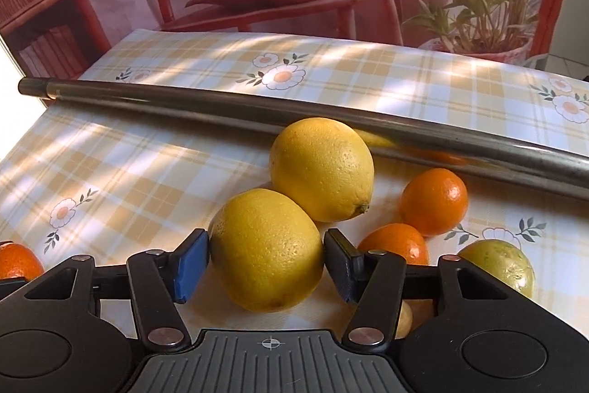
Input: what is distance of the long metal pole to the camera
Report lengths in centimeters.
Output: 16.9 centimeters
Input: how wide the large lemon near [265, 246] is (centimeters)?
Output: 4.3 centimeters
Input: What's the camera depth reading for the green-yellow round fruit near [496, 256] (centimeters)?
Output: 11.8 centimeters
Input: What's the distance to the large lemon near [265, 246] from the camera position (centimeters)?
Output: 12.7 centimeters
